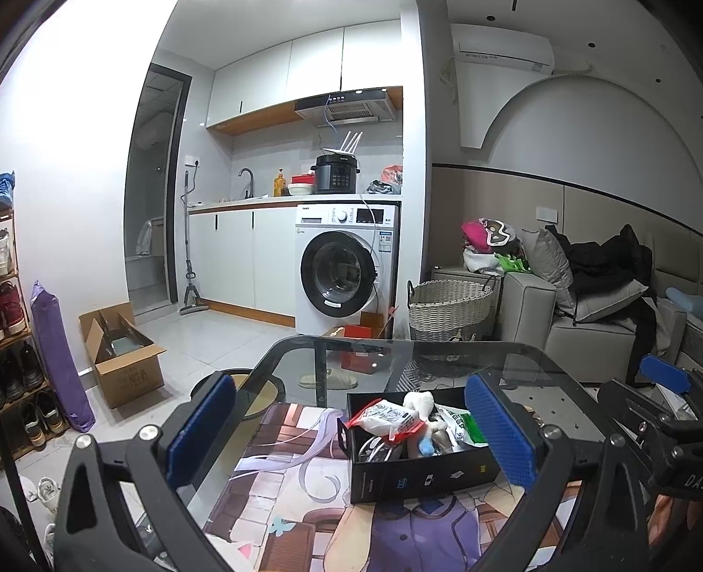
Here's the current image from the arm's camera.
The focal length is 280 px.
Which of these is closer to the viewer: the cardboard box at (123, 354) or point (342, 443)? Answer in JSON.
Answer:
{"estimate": "point (342, 443)"}
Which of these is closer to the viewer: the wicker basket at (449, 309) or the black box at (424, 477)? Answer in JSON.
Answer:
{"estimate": "black box"}
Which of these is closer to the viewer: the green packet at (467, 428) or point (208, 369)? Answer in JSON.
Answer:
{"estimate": "green packet at (467, 428)"}
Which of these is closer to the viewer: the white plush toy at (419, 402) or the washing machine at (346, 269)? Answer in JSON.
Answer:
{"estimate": "white plush toy"}
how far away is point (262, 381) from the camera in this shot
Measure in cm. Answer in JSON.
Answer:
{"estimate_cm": 47.7}
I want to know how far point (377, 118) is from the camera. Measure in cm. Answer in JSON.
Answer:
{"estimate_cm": 182.9}
